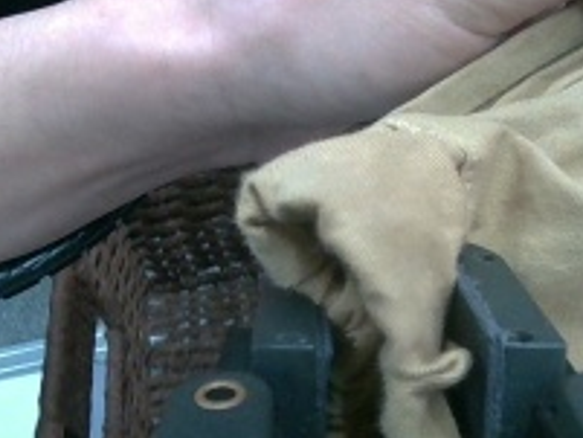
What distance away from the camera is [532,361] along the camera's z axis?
7.4 cm

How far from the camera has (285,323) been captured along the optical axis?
8.6cm

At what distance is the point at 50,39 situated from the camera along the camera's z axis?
15.4 centimetres

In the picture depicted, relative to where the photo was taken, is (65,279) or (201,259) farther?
(201,259)

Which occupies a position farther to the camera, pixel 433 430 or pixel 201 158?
pixel 201 158

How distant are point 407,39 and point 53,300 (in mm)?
189

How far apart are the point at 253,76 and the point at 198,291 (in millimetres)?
281

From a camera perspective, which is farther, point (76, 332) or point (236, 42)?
point (76, 332)

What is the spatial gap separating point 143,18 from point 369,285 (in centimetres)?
9.5

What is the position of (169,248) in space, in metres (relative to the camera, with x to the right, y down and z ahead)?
(-0.074, 0.018, 0.389)

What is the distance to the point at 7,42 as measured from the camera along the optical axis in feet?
0.519

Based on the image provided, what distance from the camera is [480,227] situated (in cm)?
11.7

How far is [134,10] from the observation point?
150 mm

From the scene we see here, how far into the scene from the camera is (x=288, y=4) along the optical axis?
134 millimetres

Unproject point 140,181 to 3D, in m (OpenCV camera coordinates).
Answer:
(-0.041, -0.010, 0.176)

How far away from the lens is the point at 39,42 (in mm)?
155

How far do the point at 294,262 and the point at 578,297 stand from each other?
5.7cm
